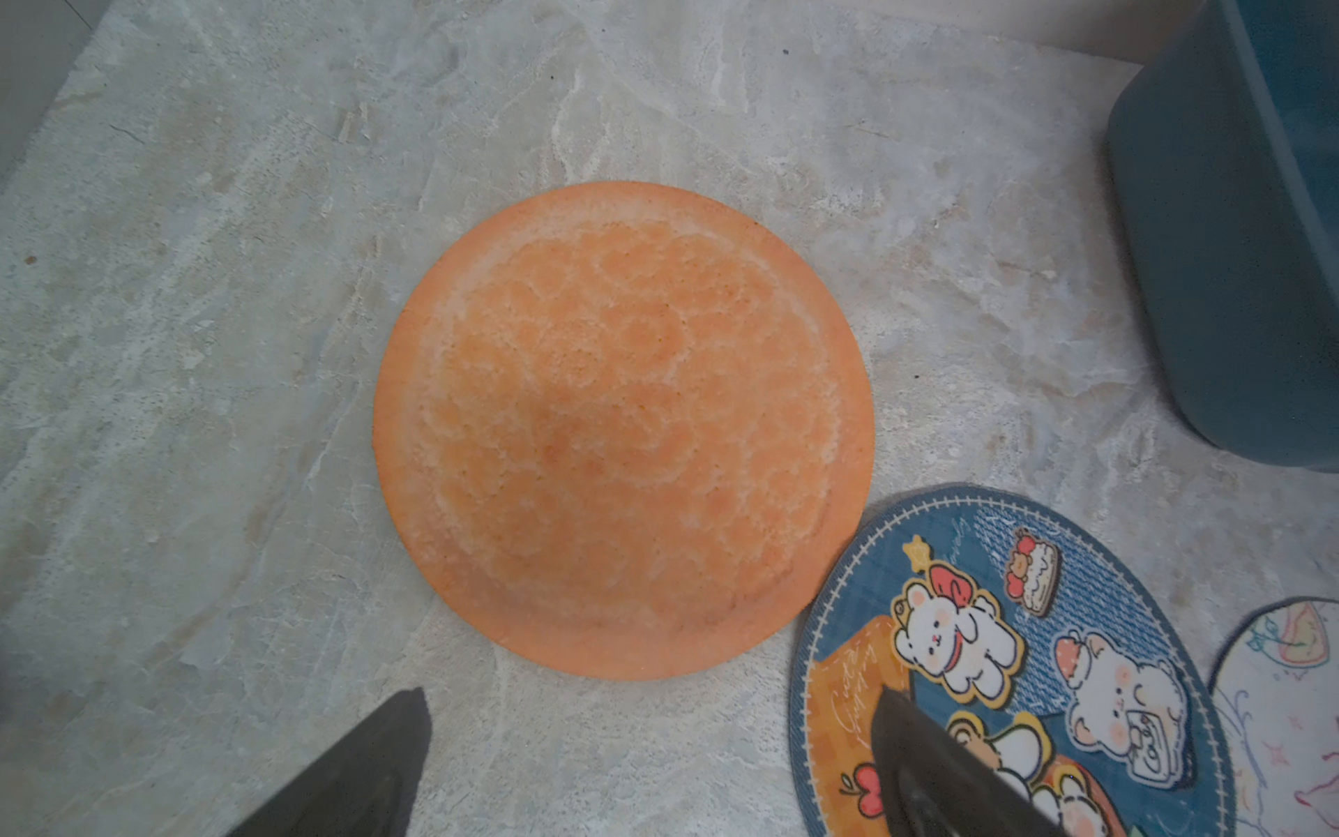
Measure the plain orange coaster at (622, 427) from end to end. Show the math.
True span ≈ 20.3 cm
Edge pixels: (410, 297), (834, 563)
Span in the image = √((834 − 410)² + (563 − 297)²) = 501 px
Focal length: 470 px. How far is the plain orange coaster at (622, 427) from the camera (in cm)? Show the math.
Distance = focal length × true span ÷ span in the image = 470 × 20.3 ÷ 501 = 19.0 cm
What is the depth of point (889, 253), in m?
0.238
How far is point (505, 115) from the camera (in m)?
0.231
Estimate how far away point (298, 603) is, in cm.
16.7
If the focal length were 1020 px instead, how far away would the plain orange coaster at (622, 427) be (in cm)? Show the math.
Distance = focal length × true span ÷ span in the image = 1020 × 20.3 ÷ 501 = 41.3 cm
